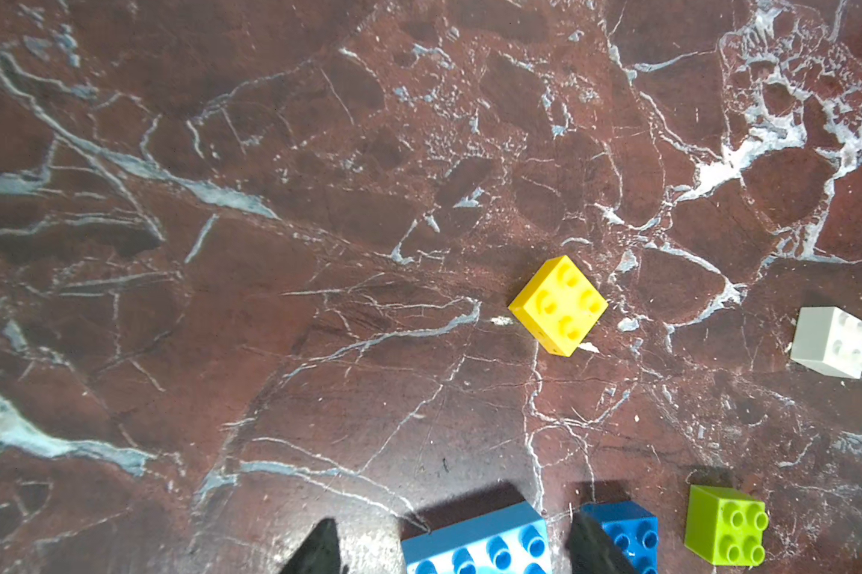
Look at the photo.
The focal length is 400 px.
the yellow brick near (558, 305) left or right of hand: right
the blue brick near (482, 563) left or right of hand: right
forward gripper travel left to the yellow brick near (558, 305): 10.0 centimetres
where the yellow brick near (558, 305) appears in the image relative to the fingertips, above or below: above
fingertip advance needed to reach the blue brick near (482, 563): 4.5 centimetres
